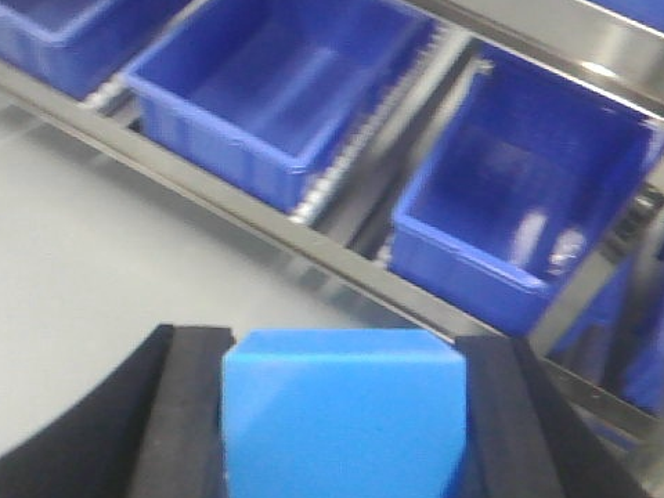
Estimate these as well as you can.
Operator: Depth of the point at 13,379 minus depth of the point at 323,462 (centimetres)?
Robot: 91.2
Operator: Depth of the point at 158,187 minus depth of the point at 259,11 (centimetres)?
Robot: 22.9
Operator: Depth of the point at 195,82 minus depth of the point at 367,273 (centimetres)?
Robot: 17.7
